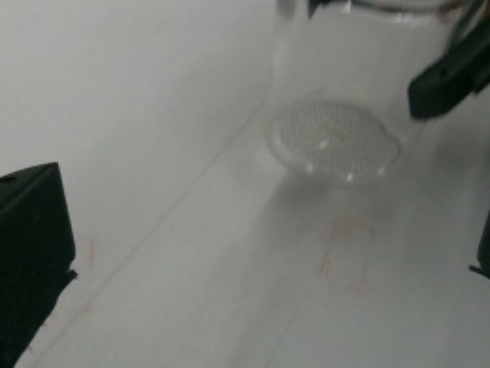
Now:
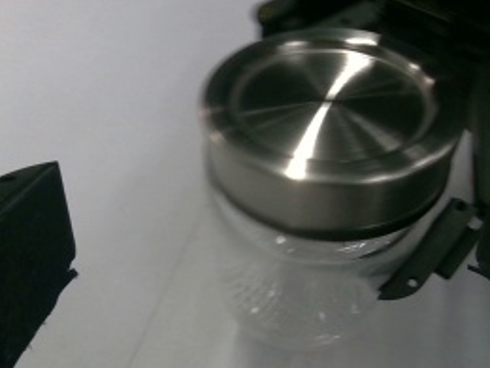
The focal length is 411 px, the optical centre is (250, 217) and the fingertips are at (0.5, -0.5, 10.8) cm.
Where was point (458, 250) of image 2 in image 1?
[489, 61]
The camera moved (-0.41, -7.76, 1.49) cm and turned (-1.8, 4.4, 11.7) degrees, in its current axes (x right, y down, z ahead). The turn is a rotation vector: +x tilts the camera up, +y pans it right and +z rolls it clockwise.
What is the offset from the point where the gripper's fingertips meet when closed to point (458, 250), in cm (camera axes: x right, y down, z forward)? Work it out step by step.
In image 1: (489, 61)
Lens distortion: small
Corrected for the turn = (489, 61) rotated by (1.8, -4.4, -11.7) degrees = (415, 11)
Shift in y = 11 - 250 = -239 px
Pixels from centre = 11 - 217 = -206 px
Depth = (focal length * move down - pixels from centre * move ahead) / shift = (411 * (-7.76) - (-206) * 1.49) / (-239) = (-3189.36 - (-306.94)) / (-239) = -2882.42 / (-239) = 12.1 cm
Right of the camera = (x - centre x) * depth / focal length = (458 - 250) * 12.1 / 411 = 6.1 cm
Down from the camera = (y - centre y) * depth / focal length = (250 - 217) * 12.1 / 411 = 1.0 cm
Offset = (right, down, depth) - fingertips = (6.1, 1.0, 12.1) - (0.5, -0.5, 10.8) = (5.6, 1.5, 1.3) cm
Between the fingers? no
